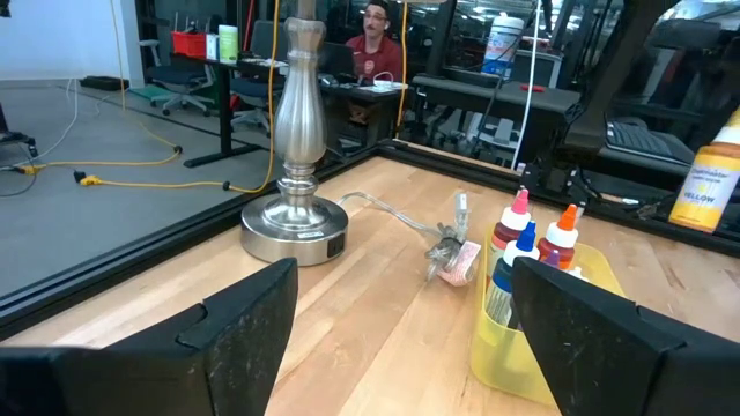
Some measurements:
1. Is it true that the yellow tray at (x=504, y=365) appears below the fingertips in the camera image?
Yes
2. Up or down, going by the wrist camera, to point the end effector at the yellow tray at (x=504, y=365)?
Down
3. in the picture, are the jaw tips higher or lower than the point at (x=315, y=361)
Higher
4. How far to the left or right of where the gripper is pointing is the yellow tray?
8.5 cm to the right
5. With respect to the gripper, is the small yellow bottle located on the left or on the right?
Right
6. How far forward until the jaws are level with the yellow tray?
12.1 cm
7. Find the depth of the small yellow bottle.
34.9 cm
